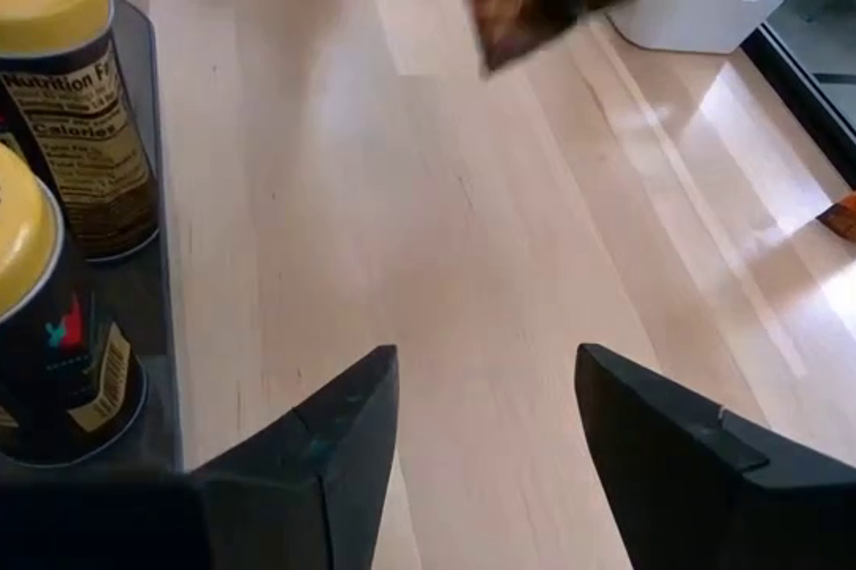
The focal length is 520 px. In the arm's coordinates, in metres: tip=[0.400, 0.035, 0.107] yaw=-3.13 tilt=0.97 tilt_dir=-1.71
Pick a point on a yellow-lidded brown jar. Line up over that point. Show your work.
Yellow-lidded brown jar: at (37, 374)
Where the gripper would land: (403, 486)
Offset right in the image ~ -0.099 m
Offset up in the image ~ 0.002 m
Image right, in the arm's axes = (cos(yaw), sin(yaw)) = (cos(-3.13), sin(-3.13)) = (-1.000, -0.012)
Image up, in the arm's axes = (-sin(yaw), cos(yaw)) = (0.012, -1.000)
Move = offset right * image right + offset up * image up = -0.099 * (-1.000, -0.012) + 0.002 * (0.012, -1.000) = (0.099, -0.001) m
New position = tip + move = (0.400, 0.035) + (0.099, -0.001) = (0.499, 0.034) m
Length of the move = sqrt(0.099**2 + (-0.001)**2) = 0.099 m
Lined up already (within 0.02 m)? 0.099 >= 0.02, so no
